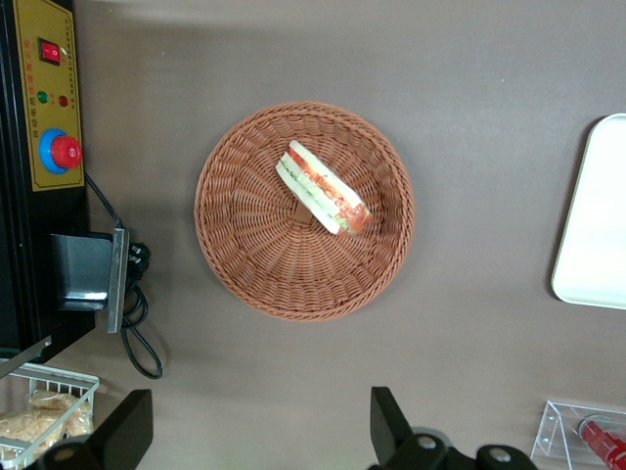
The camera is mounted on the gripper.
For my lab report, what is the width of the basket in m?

0.296

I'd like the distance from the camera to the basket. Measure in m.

0.560

